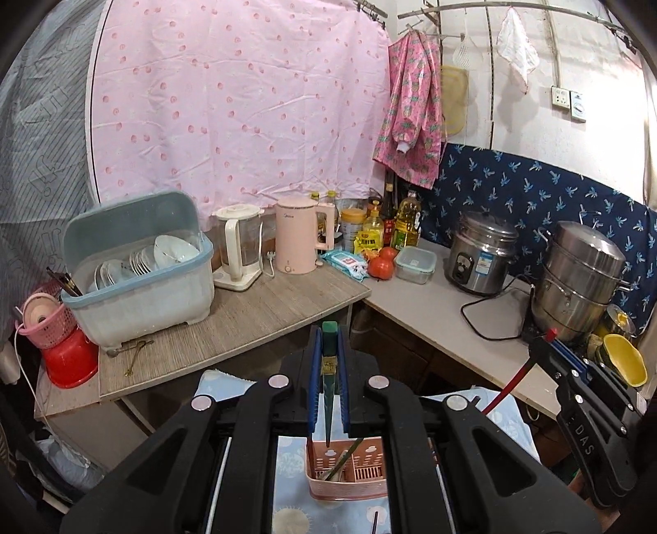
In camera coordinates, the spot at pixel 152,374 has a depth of 0.41 metres.
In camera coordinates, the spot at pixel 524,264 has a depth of 0.87 metres.
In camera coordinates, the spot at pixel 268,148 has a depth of 0.77 metres.
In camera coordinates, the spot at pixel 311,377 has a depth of 0.08 metres.
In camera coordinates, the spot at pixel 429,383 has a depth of 0.81 metres.
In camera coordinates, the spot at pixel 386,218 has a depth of 1.09 metres.
